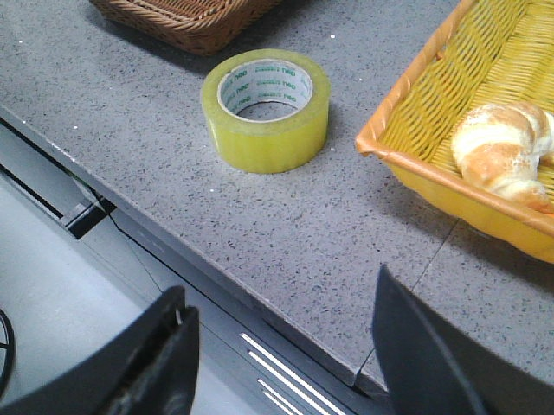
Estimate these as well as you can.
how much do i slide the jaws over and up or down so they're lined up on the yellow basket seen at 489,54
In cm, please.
20.5 cm right, 5.5 cm up.
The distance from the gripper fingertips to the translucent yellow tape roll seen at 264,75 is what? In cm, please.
About 31.7 cm.
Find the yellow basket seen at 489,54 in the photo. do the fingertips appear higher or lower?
Lower.
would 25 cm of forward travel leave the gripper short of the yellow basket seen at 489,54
Yes.
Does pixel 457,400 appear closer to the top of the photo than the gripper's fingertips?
No.
